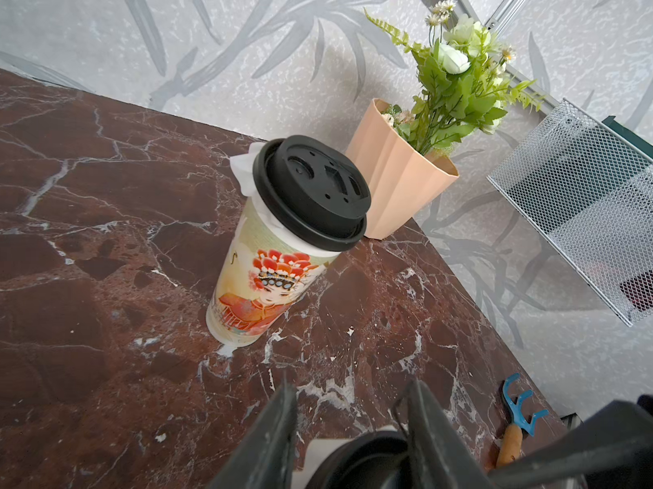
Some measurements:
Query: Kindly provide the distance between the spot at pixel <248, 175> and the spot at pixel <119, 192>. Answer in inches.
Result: 9.0 in
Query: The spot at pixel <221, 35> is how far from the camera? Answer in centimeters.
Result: 43.4 cm
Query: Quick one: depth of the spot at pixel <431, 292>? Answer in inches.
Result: 21.4 in
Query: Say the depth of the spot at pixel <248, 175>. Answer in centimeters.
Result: 17.7 cm
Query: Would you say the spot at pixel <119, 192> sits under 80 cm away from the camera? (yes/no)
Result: yes
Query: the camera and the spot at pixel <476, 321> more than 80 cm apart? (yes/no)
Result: no
